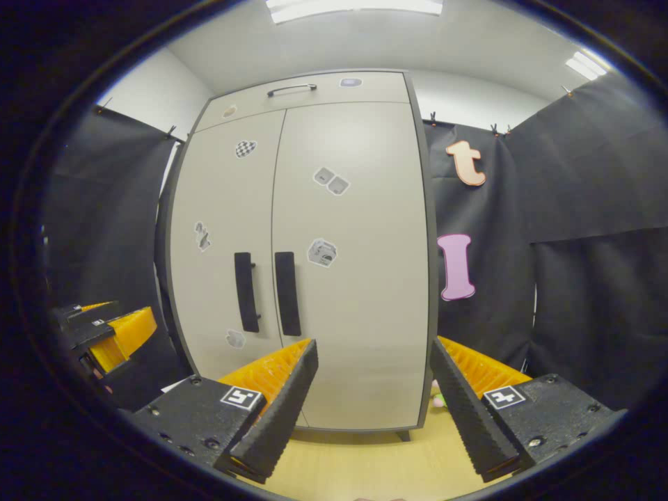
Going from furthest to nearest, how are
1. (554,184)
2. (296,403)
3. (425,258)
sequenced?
(554,184), (425,258), (296,403)

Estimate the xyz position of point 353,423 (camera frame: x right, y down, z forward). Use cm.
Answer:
(2.1, 42.6, 34.5)

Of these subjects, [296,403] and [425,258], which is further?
[425,258]

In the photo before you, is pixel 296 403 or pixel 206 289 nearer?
pixel 296 403

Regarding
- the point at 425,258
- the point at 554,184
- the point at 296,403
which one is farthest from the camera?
the point at 554,184

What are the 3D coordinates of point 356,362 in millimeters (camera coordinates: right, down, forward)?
(32, 221, 344)

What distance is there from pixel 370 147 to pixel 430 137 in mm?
837

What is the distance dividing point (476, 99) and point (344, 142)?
1.282m

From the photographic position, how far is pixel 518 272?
787mm

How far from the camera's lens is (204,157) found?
391 millimetres

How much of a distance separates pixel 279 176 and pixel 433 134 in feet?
3.174

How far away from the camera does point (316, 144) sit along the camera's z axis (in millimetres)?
360

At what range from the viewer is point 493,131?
0.852 meters

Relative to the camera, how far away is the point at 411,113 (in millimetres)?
342

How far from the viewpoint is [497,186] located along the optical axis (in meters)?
0.838

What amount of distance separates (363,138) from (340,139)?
0.134 ft

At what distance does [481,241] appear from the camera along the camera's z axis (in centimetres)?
84.1

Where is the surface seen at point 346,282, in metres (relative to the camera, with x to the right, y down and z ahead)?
(0.018, 0.058, 0.346)

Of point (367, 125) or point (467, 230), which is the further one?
point (467, 230)

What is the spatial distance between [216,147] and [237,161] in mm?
92

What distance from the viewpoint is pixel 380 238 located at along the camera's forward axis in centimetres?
34.0

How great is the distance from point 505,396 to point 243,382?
122mm

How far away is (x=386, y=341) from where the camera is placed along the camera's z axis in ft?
1.107
